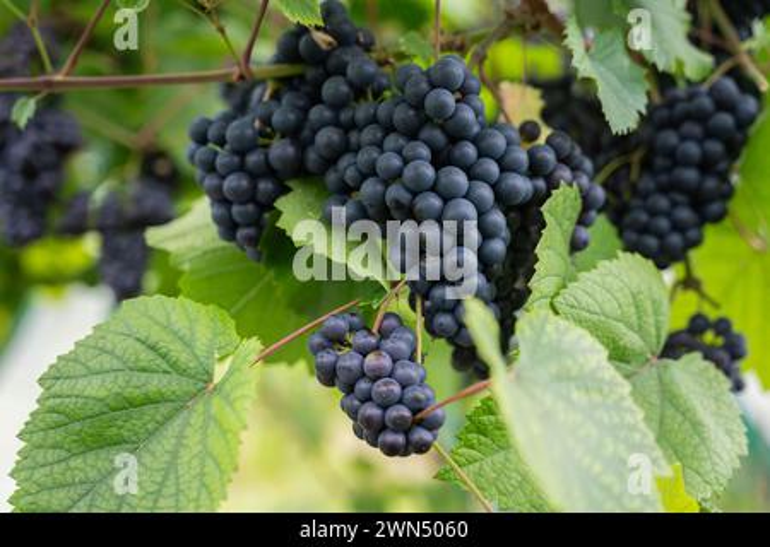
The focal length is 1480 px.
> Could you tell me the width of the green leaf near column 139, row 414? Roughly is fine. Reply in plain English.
The width across the green leaf near column 139, row 414 works out to 114mm.
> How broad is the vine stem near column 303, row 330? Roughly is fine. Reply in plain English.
The true width of the vine stem near column 303, row 330 is 3mm.
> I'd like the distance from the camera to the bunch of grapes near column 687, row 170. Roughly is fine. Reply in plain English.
The bunch of grapes near column 687, row 170 has a depth from the camera of 731mm.
